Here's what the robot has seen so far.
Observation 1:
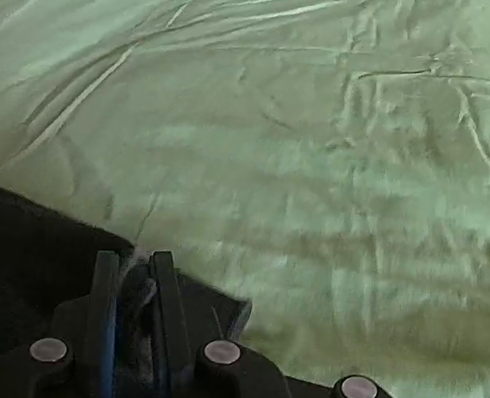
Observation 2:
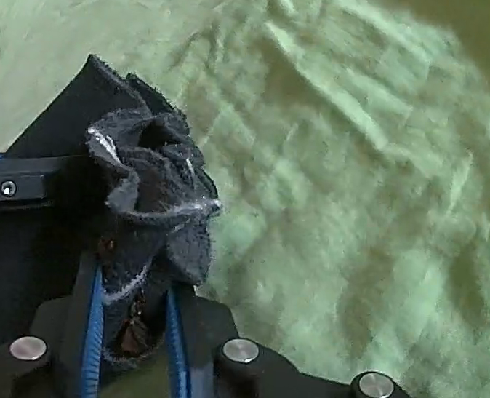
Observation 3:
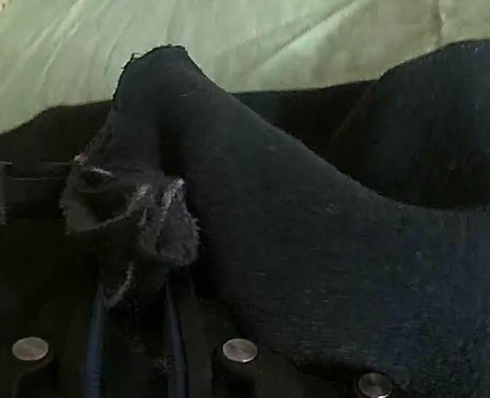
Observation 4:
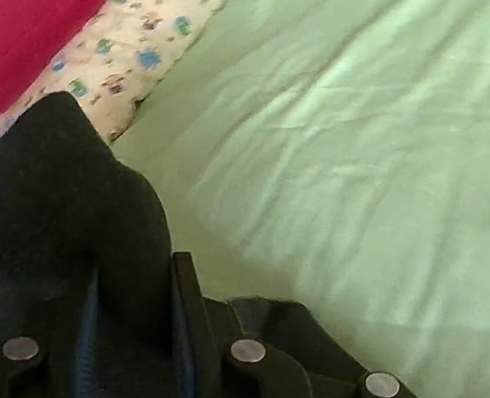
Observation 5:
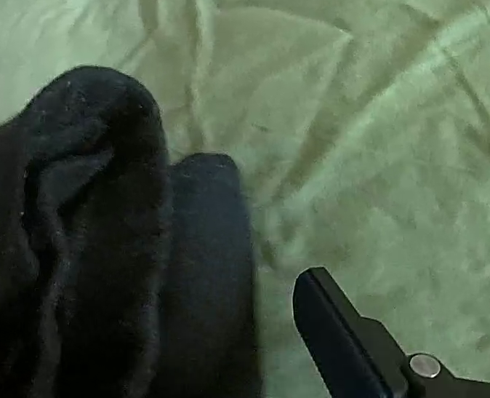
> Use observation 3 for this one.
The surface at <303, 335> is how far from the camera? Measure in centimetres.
It's 9.3 centimetres away.
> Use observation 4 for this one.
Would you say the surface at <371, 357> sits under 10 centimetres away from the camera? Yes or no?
no
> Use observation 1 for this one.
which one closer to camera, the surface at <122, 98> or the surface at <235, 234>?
The surface at <235, 234>, by the look of it.
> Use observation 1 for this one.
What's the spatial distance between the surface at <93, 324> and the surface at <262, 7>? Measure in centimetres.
Looks like 40.2 centimetres.
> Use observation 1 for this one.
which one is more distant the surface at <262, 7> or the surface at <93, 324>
The surface at <262, 7> is deeper.
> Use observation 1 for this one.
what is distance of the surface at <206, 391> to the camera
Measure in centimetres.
I'd say 7.8 centimetres.
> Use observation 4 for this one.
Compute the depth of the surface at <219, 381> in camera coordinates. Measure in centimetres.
I'd say 8.0 centimetres.
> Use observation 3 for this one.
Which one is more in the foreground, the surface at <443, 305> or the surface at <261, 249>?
It's the surface at <443, 305>.
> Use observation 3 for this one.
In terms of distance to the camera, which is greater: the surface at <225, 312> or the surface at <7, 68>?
My answer is the surface at <7, 68>.
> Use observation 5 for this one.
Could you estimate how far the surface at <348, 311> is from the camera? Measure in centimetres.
Depth: 9.9 centimetres.
